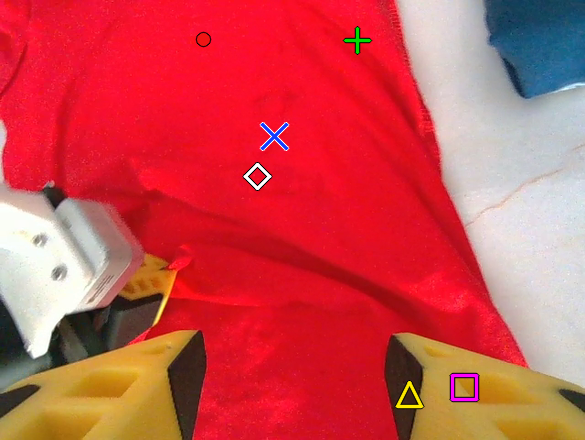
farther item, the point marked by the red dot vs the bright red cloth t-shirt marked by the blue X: The point marked by the red dot.
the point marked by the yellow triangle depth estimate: 7.8 cm.
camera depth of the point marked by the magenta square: 7.0 cm.
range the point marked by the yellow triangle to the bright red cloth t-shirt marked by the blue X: 22.3 cm.
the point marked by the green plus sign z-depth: 25.3 cm.
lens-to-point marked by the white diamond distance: 27.3 cm.
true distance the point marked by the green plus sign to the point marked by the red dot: 14.9 cm.
